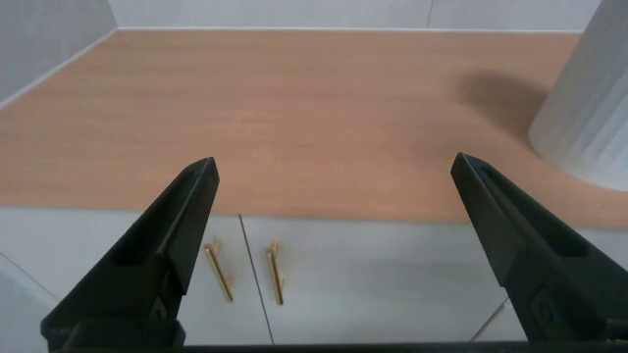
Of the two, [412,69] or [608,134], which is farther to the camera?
[412,69]

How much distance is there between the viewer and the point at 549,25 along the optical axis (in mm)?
737

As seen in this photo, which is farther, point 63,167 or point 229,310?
point 229,310

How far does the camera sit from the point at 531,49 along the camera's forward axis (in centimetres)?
68.3

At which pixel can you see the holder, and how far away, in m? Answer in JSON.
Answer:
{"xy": [589, 108], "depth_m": 0.337}

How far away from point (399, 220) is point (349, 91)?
28.1cm

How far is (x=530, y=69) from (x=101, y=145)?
0.756 meters

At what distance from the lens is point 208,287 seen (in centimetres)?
51.1

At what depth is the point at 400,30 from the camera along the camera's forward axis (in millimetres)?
760

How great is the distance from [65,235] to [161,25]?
0.599 metres

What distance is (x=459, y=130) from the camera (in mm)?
463

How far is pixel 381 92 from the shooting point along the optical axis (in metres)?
0.543

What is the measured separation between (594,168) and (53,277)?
0.778m

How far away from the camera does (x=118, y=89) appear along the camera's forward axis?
0.554m

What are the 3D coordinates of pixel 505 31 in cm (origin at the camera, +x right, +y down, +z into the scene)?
(45.7, -35.4, 75.3)

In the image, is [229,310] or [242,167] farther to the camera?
[229,310]

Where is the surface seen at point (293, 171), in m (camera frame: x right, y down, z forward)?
(-0.026, -0.011, 0.401)

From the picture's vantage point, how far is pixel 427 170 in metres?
0.402
